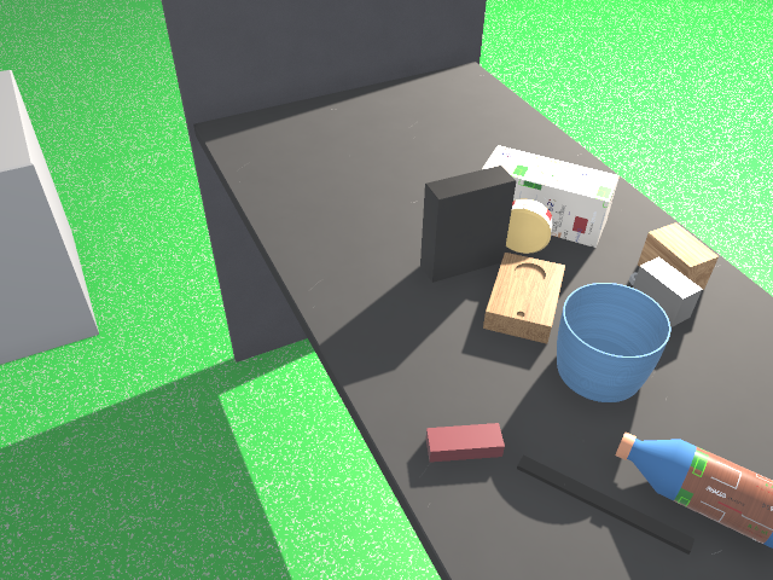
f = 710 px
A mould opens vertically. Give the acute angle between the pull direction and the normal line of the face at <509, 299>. approx. 0°
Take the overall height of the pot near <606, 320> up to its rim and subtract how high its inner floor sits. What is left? approx. 9.5 centimetres
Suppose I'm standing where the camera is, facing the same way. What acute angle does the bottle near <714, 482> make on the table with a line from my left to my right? approx. 32°
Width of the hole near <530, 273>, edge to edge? approx. 4.6 centimetres
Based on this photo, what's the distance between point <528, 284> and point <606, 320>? approx. 12.1 centimetres
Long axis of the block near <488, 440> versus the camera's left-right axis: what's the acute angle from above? approx. 5°
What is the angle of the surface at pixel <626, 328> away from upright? approx. 7°
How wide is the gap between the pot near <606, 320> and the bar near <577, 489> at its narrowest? approx. 12.4 centimetres
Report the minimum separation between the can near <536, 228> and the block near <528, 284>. approx. 4.2 centimetres
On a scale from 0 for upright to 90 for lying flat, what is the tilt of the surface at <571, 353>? approx. 3°
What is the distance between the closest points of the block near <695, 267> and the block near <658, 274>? approx. 1.2 centimetres
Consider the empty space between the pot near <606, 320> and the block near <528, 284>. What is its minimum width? approx. 1.4 centimetres
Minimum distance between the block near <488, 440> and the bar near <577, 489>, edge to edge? approx. 2.1 centimetres
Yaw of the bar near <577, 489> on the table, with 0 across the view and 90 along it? approx. 31°
